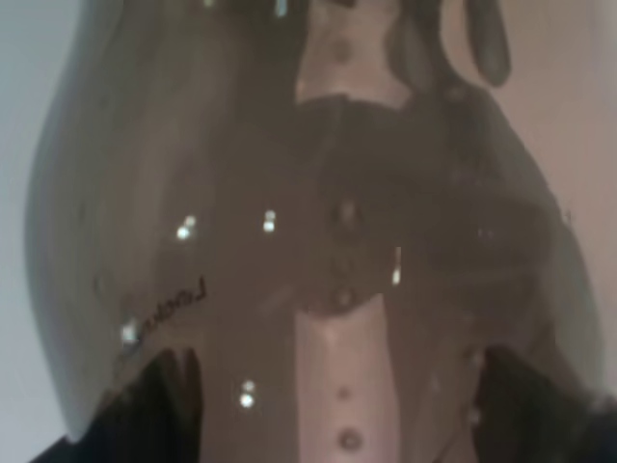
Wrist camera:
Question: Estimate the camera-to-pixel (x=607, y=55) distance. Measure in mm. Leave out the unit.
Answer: 226

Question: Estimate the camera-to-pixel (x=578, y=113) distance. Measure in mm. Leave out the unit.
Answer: 252

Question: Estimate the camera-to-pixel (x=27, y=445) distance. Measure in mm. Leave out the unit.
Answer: 284

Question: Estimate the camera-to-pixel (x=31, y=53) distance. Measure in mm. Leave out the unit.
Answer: 294

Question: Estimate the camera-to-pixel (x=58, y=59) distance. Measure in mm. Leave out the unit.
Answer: 295

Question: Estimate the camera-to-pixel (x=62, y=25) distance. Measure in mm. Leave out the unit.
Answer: 295

